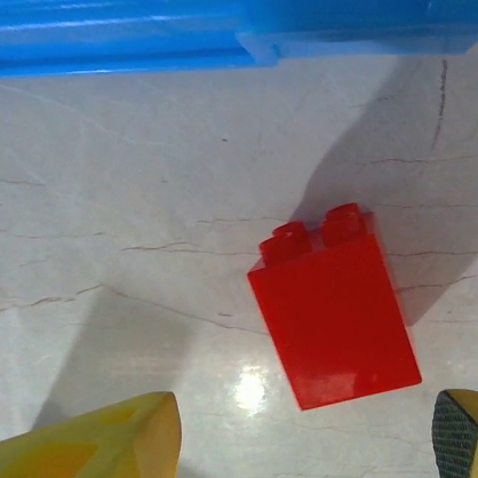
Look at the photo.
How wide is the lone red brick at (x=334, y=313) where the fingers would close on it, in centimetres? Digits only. 3
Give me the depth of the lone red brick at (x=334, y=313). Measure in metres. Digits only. 0.11
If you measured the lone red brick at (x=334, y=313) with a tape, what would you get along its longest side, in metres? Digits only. 0.05
